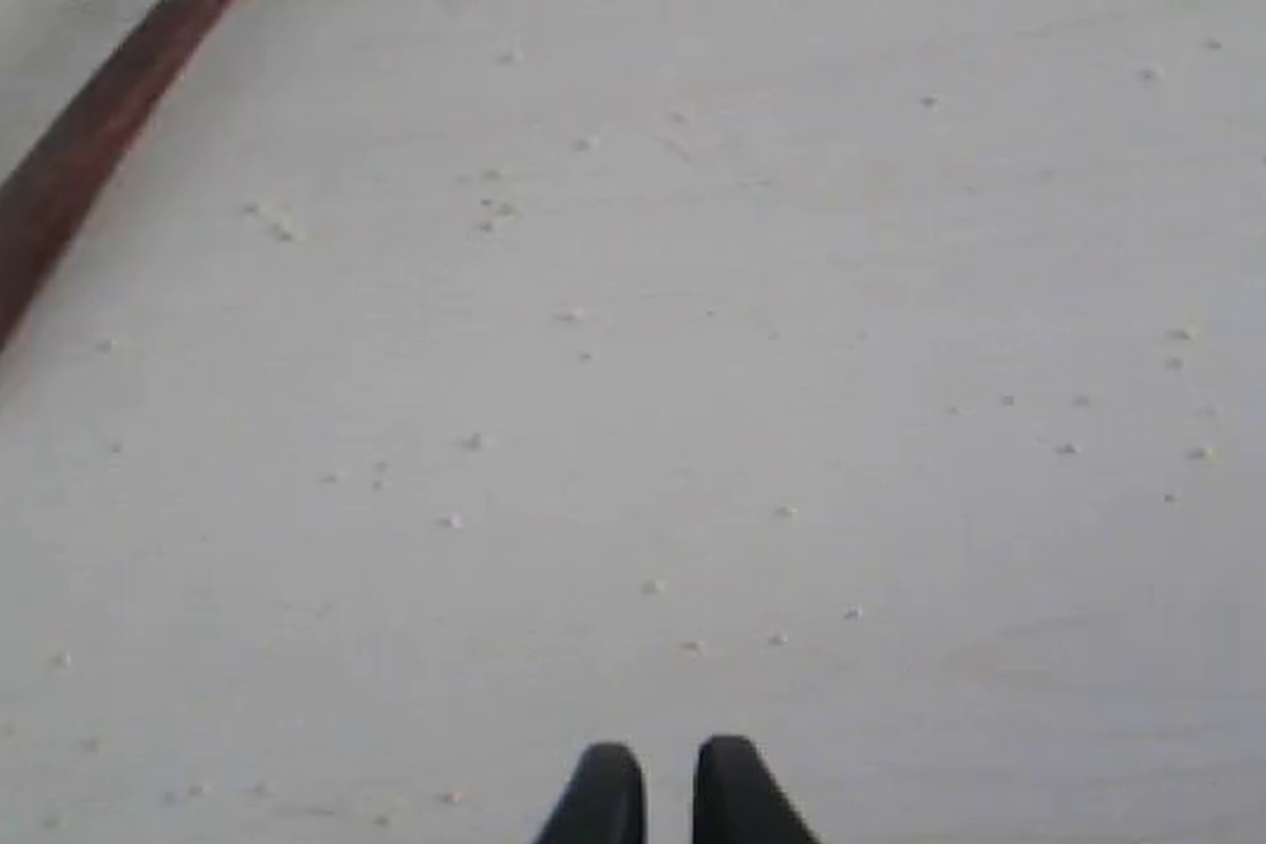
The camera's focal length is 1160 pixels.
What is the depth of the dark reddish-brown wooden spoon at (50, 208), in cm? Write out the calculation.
Real size: about 1.5 cm
Endpoints: (7, 181), (78, 227)
Apparent size = sqrt((78 - 7)^2 + (227 - 181)^2) = 85 px
Depth = focal length * real size / apparent size = 1160 * 1.5 / 85 = 20.5 cm
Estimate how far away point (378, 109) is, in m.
0.205
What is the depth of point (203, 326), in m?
0.202
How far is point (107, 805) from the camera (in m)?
0.198
